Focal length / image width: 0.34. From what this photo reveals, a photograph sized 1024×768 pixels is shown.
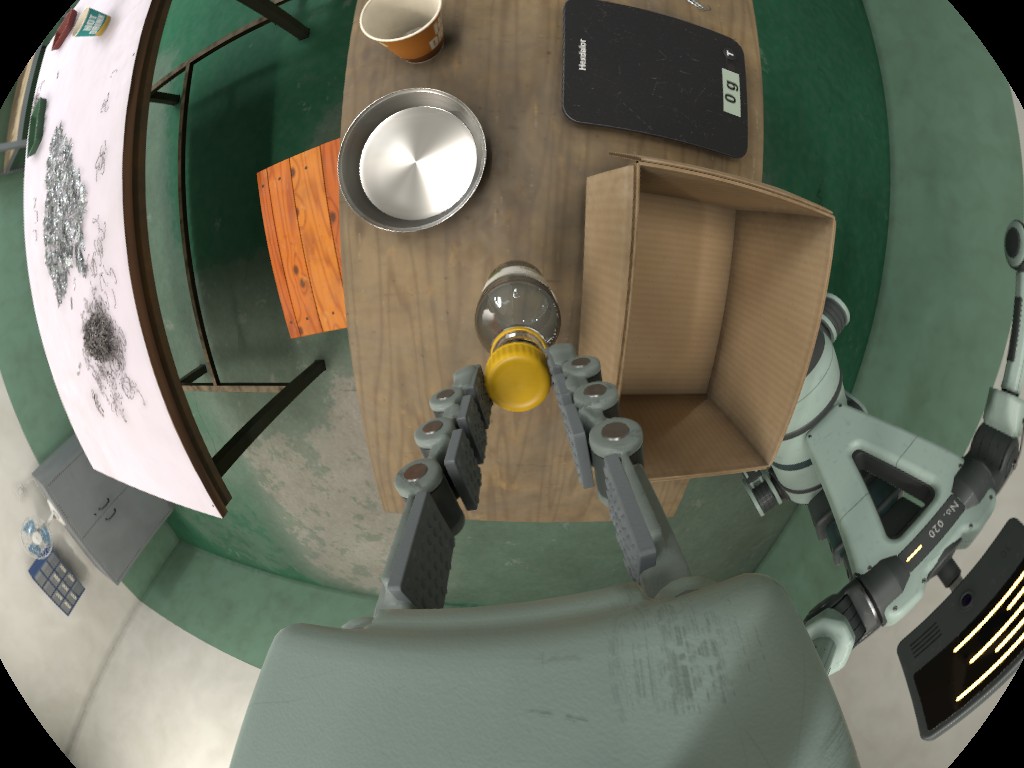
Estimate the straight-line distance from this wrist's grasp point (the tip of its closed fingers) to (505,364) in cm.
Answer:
1.5

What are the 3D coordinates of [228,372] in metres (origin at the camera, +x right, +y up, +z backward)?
(-1.310, 0.053, -1.248)

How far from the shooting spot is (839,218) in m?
0.91

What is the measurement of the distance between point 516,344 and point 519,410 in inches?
1.22

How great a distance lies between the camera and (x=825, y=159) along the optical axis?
806 millimetres

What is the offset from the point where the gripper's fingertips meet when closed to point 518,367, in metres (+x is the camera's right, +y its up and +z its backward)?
(0.000, 0.012, -0.006)

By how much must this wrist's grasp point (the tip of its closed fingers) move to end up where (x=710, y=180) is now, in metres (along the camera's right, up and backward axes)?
(0.130, 0.141, -0.031)

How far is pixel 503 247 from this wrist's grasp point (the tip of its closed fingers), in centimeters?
25.3

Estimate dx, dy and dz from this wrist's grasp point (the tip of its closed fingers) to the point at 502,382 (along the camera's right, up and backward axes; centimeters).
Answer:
(-0.7, 0.6, -0.9)

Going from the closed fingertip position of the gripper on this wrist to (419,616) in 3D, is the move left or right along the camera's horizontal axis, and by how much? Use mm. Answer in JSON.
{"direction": "left", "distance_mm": 18}

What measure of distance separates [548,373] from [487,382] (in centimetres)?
2.8

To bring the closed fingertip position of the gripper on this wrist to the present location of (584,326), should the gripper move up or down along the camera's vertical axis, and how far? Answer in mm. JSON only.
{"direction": "up", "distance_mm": 55}

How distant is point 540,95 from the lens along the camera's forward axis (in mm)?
276

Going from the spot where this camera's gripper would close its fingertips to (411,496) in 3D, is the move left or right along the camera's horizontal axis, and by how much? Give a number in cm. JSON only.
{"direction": "left", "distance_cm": 3.0}

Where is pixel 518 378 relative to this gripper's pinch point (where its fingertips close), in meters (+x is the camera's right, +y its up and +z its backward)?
(0.000, 0.007, -0.008)

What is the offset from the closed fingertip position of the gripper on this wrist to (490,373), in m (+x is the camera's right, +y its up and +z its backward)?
(-0.013, 0.010, -0.007)

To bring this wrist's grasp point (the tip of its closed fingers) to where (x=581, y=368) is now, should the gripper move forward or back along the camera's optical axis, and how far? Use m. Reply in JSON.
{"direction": "back", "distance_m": 0.020}

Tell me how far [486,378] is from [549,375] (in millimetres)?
28

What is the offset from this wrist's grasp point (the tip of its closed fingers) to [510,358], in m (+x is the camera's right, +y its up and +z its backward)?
(-0.004, 0.016, -0.003)

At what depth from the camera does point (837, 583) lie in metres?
1.15
